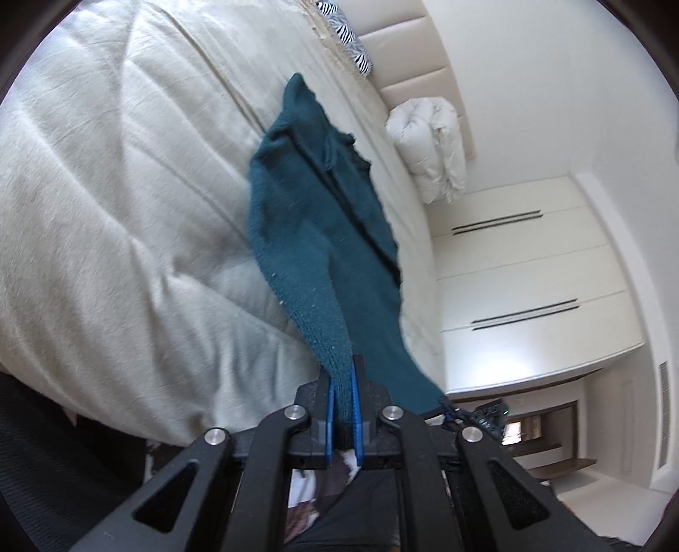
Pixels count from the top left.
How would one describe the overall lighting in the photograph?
Bright and fairly even
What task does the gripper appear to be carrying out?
The gripper appears to be handling a garment on a bed, possibly to fold or arrange it.
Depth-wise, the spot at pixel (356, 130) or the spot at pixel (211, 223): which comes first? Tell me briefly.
The spot at pixel (211, 223) is the nearer one.
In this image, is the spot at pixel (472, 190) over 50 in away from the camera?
Yep
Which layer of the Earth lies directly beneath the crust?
The mantle lies directly beneath the Earth's crust.
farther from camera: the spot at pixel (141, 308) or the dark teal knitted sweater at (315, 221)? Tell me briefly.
The dark teal knitted sweater at (315, 221), by depth.
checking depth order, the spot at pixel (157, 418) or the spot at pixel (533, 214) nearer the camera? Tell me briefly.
I'd say the spot at pixel (157, 418).
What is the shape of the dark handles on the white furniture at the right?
The handles are long, thin, straight bars.
